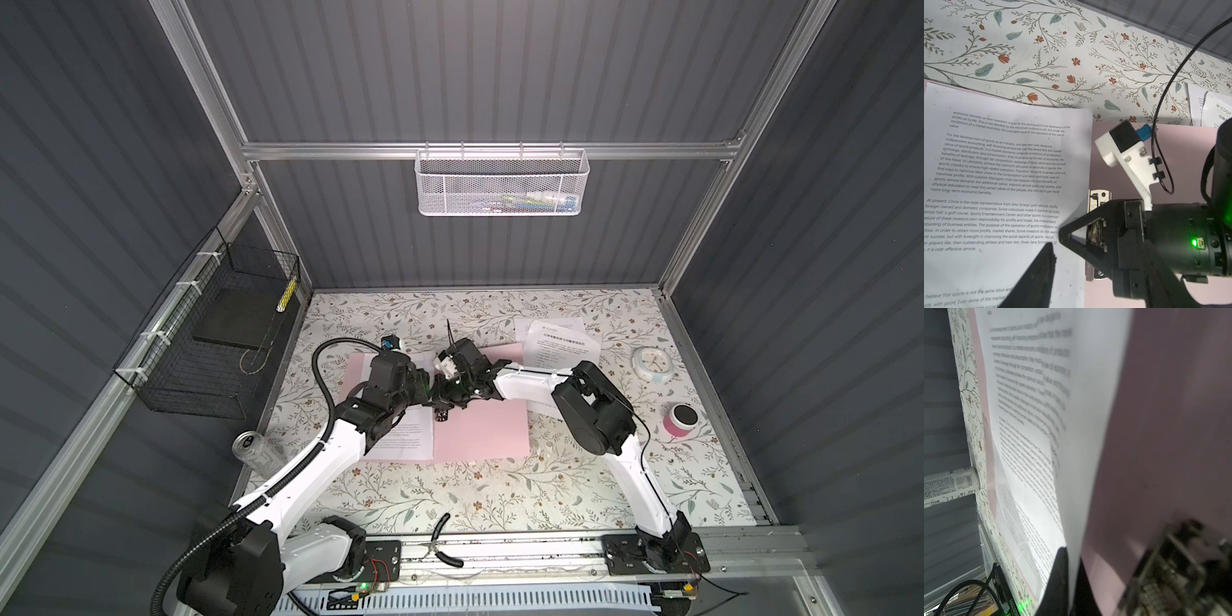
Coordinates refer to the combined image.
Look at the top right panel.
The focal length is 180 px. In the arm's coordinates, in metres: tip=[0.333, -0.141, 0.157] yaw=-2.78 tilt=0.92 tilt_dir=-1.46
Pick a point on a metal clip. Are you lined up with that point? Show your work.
Metal clip: at (1100, 195)
Spot straight below the gripper: (1062, 243)
Gap right in the image ≈ 0.050 m
Gap up in the image ≈ 0.054 m
Image right, in the arm's axes = (cos(yaw), sin(yaw)) = (cos(-2.78), sin(-2.78)) = (-0.935, -0.354)
Image up, in the arm's axes = (-sin(yaw), cos(yaw)) = (0.354, -0.935)
Move = gap right * image right + gap up * image up = 0.050 * (-0.935, -0.354) + 0.054 * (0.354, -0.935) = (-0.028, -0.068) m
Goal = tip + move = (0.333, -0.141) + (-0.028, -0.068) = (0.305, -0.209) m
Distance to move = sqrt((-0.028)^2 + (-0.068)^2) = 0.074 m
Lined up (within 0.02 m)? 0.074 >= 0.02, so no
